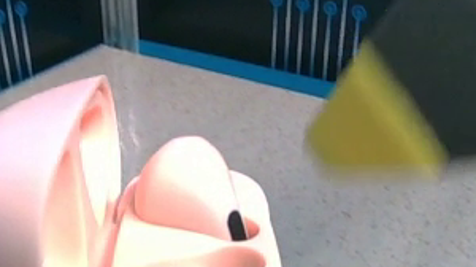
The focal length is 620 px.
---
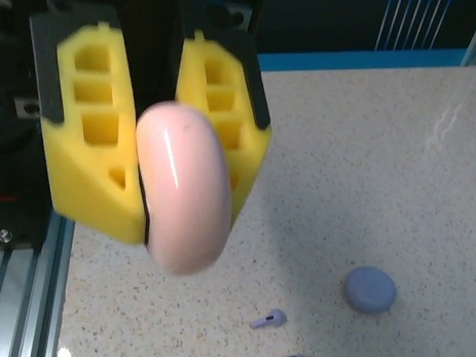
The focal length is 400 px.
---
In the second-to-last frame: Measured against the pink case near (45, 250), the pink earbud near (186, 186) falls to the right in the image.
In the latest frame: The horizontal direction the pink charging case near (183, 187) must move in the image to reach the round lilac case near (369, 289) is right.
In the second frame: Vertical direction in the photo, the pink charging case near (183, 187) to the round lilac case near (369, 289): down.
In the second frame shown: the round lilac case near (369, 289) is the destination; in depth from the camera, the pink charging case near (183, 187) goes farther
